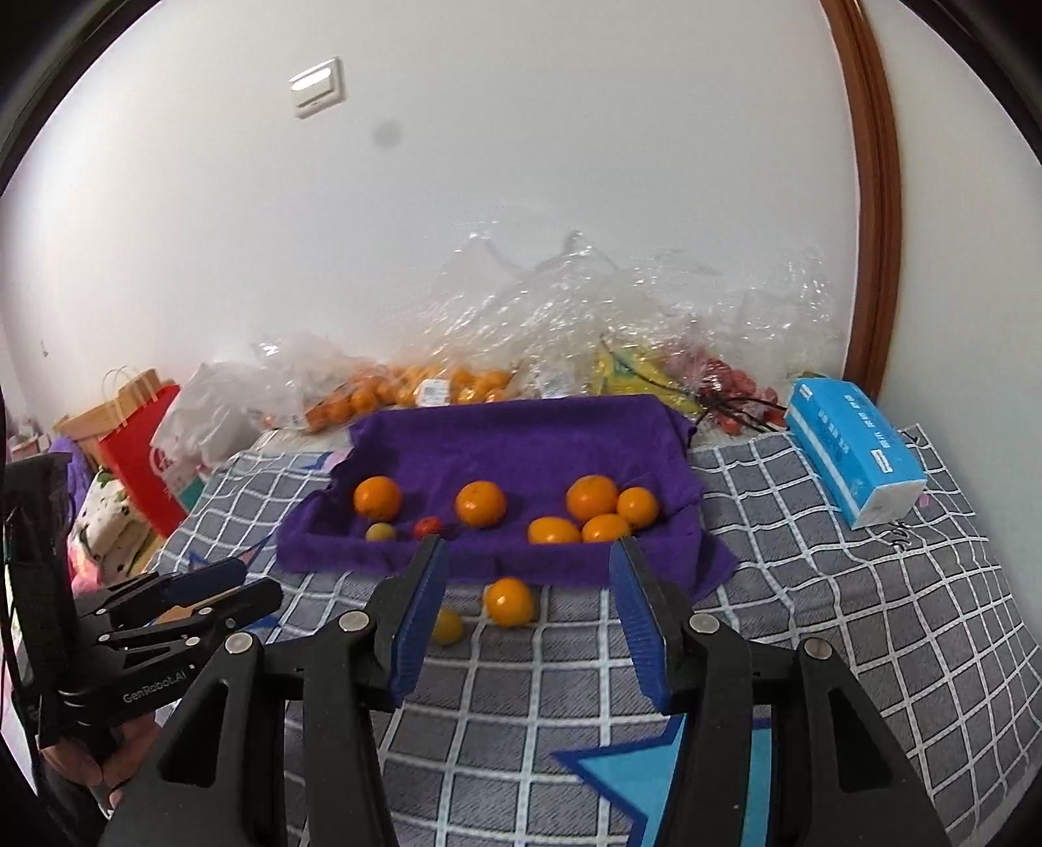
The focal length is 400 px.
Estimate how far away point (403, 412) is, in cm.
45.9
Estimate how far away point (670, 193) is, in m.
0.422
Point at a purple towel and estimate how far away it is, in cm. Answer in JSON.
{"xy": [533, 448], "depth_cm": 42.2}
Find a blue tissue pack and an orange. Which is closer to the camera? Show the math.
Blue tissue pack: pixel (873, 477), depth ~ 23.1 cm
Orange: pixel (479, 501), depth ~ 32.5 cm
Comparison: 23.1 < 32.5
Closer to the camera: blue tissue pack
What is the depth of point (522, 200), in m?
0.451
